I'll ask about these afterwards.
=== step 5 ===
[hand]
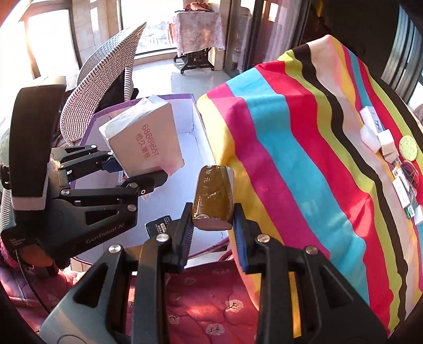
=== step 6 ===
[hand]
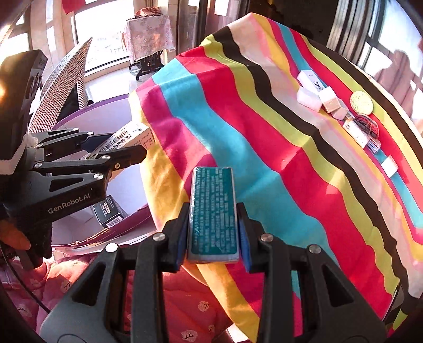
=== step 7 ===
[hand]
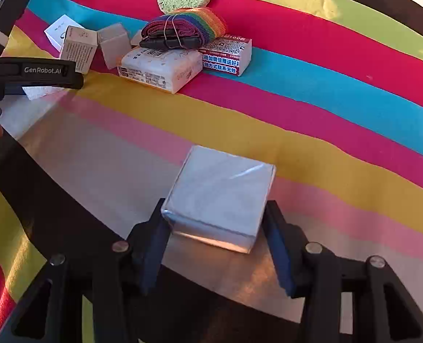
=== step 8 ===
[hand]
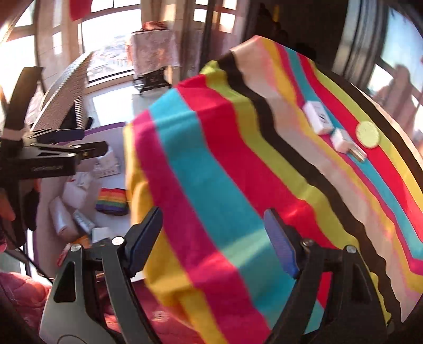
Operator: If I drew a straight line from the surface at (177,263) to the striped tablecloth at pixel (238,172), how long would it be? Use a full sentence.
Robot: The straight-line distance between the surface at (177,263) and the striped tablecloth at pixel (238,172) is 137mm.
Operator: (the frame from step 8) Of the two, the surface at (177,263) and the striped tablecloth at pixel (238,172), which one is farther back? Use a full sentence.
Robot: As for the surface at (177,263) and the striped tablecloth at pixel (238,172), the farther away is the striped tablecloth at pixel (238,172).
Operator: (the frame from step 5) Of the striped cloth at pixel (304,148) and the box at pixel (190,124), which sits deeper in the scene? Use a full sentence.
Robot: Between the striped cloth at pixel (304,148) and the box at pixel (190,124), the greater distance from the camera belongs to the box.
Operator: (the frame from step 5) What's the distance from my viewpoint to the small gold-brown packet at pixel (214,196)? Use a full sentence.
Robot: The range from the camera to the small gold-brown packet at pixel (214,196) is 109mm.
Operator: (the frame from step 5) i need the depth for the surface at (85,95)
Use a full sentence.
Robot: The distance from the camera to the surface at (85,95) is 301mm.
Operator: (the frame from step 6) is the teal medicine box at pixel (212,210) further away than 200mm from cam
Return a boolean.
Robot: False
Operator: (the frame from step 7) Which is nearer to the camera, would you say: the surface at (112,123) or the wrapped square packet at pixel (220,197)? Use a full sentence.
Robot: Measured from the camera, the closer of the surface at (112,123) and the wrapped square packet at pixel (220,197) is the wrapped square packet at pixel (220,197).
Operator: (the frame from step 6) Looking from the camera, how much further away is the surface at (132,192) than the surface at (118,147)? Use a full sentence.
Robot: With the surface at (118,147) set to zero depth, the surface at (132,192) sits at 166mm.
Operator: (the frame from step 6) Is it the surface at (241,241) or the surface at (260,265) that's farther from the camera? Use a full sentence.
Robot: Comparing how far the surface at (241,241) and the surface at (260,265) are from the camera, the farther is the surface at (241,241).
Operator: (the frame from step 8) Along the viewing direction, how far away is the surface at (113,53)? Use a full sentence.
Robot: In camera coordinates, the surface at (113,53) has a depth of 1691mm.
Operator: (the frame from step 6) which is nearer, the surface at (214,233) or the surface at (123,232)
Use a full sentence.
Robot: Between the surface at (214,233) and the surface at (123,232), the one closer to the camera is the surface at (214,233).
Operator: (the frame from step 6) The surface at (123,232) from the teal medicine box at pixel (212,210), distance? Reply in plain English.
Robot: Straight-line distance, the surface at (123,232) to the teal medicine box at pixel (212,210): 133mm.
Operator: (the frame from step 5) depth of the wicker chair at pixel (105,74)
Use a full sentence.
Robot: The depth at the wicker chair at pixel (105,74) is 319mm.
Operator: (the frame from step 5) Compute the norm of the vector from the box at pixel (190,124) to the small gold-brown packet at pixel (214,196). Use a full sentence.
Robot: Measured in 3D, the distance from the box at pixel (190,124) to the small gold-brown packet at pixel (214,196) is 310mm.
